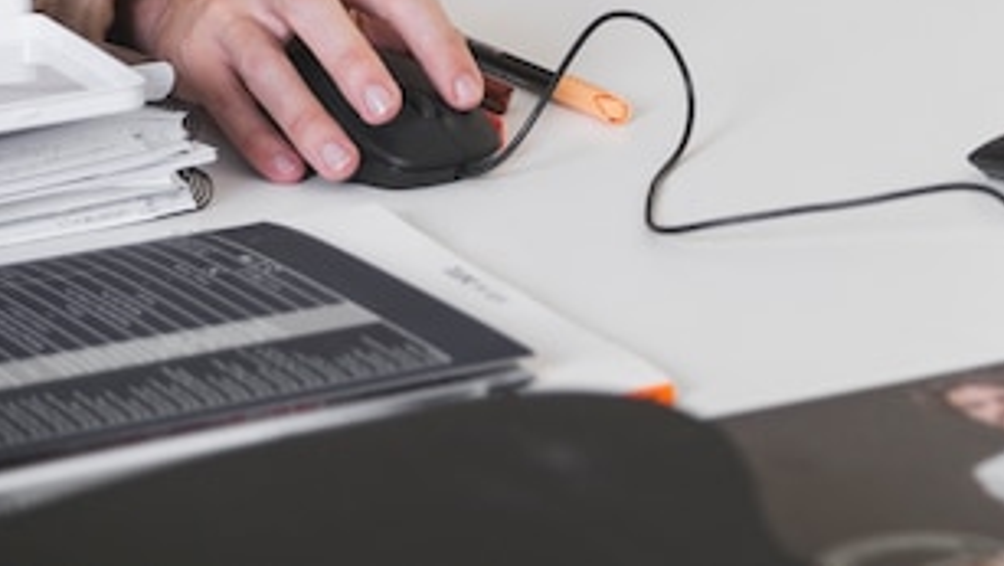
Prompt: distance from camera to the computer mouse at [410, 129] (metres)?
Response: 1.93 m

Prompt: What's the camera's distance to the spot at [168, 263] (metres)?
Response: 1.81 m

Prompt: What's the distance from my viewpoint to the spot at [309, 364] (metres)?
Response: 1.70 m

